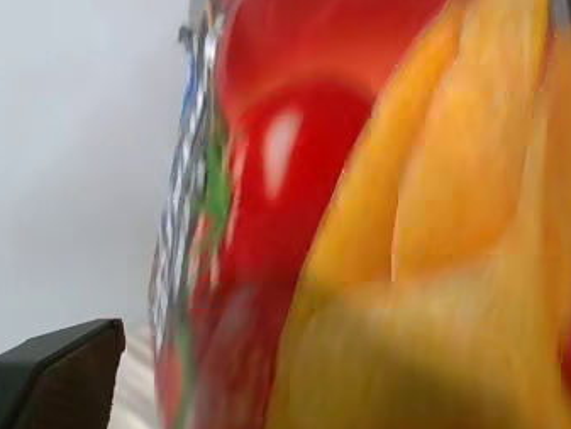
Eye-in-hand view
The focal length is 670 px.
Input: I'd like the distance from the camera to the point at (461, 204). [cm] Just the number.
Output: 6.7
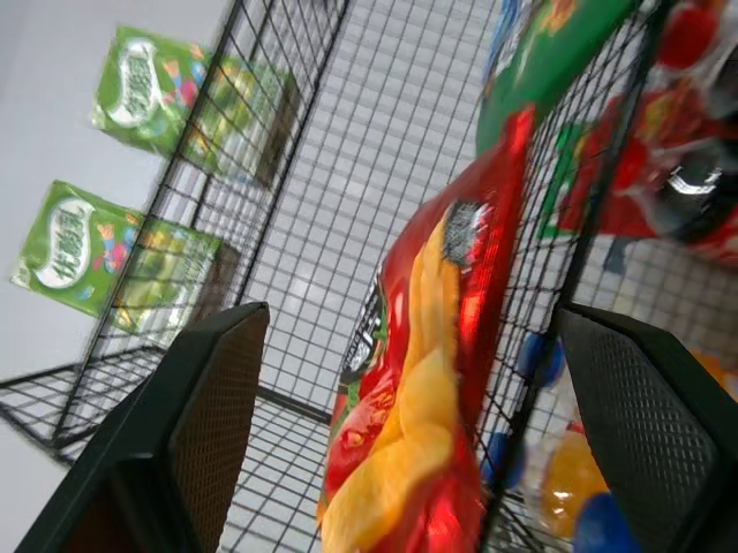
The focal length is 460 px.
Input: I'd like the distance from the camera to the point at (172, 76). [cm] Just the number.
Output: 29.5
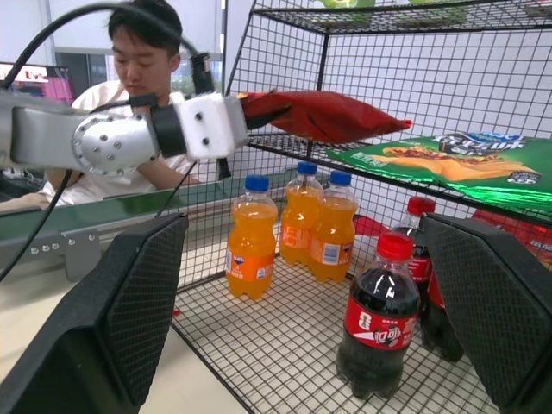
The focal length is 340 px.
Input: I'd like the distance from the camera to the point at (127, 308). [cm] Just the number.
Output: 6.4
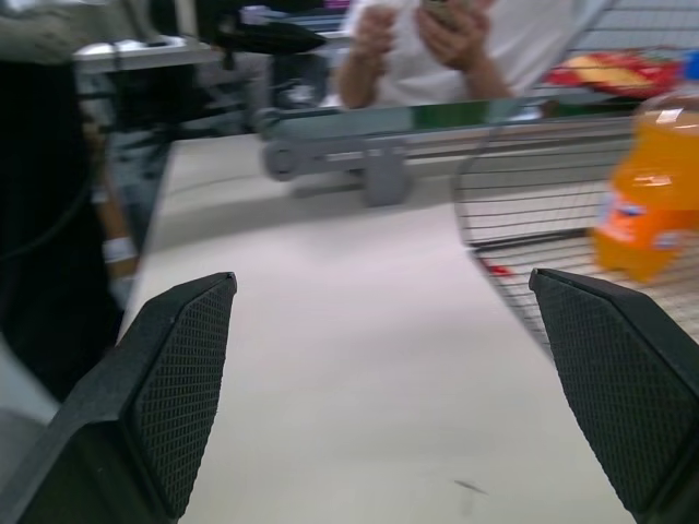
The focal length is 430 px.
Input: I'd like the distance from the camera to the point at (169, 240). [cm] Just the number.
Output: 41.2
